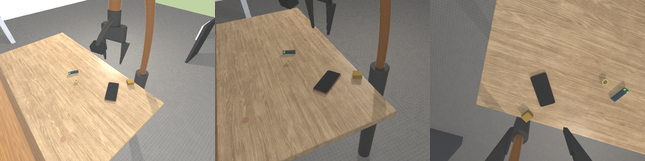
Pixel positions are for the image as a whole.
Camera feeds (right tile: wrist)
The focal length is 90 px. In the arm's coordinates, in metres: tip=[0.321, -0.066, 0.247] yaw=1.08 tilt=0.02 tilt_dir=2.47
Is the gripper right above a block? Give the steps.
Block: pixel (527, 116)
Where the gripper would land: (538, 81)
Error right in the picture ≈ -0.050 m
Error up in the picture ≈ -0.156 m
Picture right, in the arm's axes = (cos(yaw), sin(yaw)) = (cos(1.08), sin(1.08)) = (0.471, 0.882)
Picture up, in the arm's axes = (-sin(yaw), cos(yaw)) = (-0.882, 0.471)
Move = error right × picture right + error up × picture up = -0.050 × (0.471, 0.882) + (-0.156) × (-0.882, 0.471) = (0.114, -0.118) m
New position = tip + move = (0.321, -0.066) + (0.114, -0.118) = (0.435, -0.184) m
Distance to move = √(0.114² + (-0.118)²) = 0.164 m
Lined up (within 0.02 m)? 0.164 ≥ 0.02, so no
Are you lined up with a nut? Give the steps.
Nut: pixel (605, 82)
Where the gripper would land: (538, 81)
Error right in the picture ≈ 0.282 m
Error up in the picture ≈ -0.004 m
Picture right, in the arm's axes = (cos(yaw), sin(yaw)) = (cos(1.08), sin(1.08)) = (0.471, 0.882)
Picture up, in the arm's axes = (-sin(yaw), cos(yaw)) = (-0.882, 0.471)
Move = error right × picture right + error up × picture up = 0.282 × (0.471, 0.882) + (-0.004) × (-0.882, 0.471) = (0.136, 0.247) m
New position = tip + move = (0.321, -0.066) + (0.136, 0.247) = (0.457, 0.181) m
Distance to move = √(0.136² + 0.247²) = 0.282 m
Lined up (within 0.02 m)? 0.282 ≥ 0.02, so no
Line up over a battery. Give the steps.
Battery: pixel (619, 94)
Where the gripper would land: (538, 81)
Error right in the picture ≈ 0.340 m
Error up in the picture ≈ -0.055 m
Picture right, in the arm's axes = (cos(yaw), sin(yaw)) = (cos(1.08), sin(1.08)) = (0.471, 0.882)
Picture up, in the arm's axes = (-sin(yaw), cos(yaw)) = (-0.882, 0.471)
Move = error right × picture right + error up × picture up = 0.340 × (0.471, 0.882) + (-0.055) × (-0.882, 0.471) = (0.209, 0.274) m
New position = tip + move = (0.321, -0.066) + (0.209, 0.274) = (0.530, 0.208) m
Distance to move = √(0.209² + 0.274²) = 0.345 m
Lined up before the move (within 0.02 m)? 0.345 ≥ 0.02, so no
